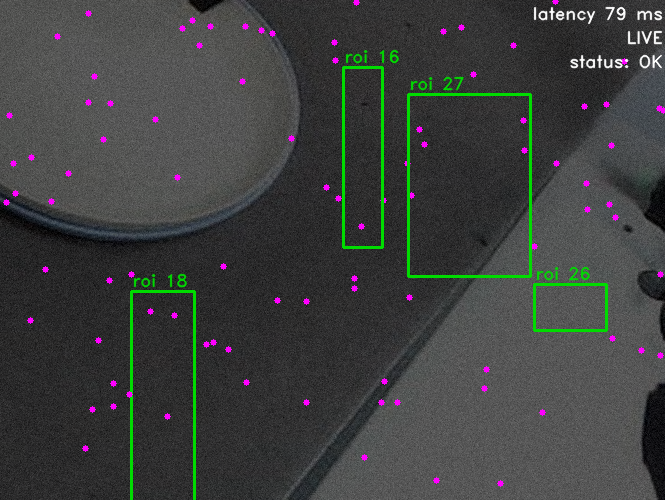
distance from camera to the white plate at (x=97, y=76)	21.7 inches.
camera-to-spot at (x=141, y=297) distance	19.5 inches.
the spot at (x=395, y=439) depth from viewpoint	19.7 inches.
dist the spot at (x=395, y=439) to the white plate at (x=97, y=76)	9.6 inches.
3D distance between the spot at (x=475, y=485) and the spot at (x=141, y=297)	7.1 inches.
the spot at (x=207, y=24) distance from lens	23.2 inches.
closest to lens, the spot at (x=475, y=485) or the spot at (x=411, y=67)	The spot at (x=475, y=485).
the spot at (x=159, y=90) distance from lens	22.1 inches.
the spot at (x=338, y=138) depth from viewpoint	23.3 inches.
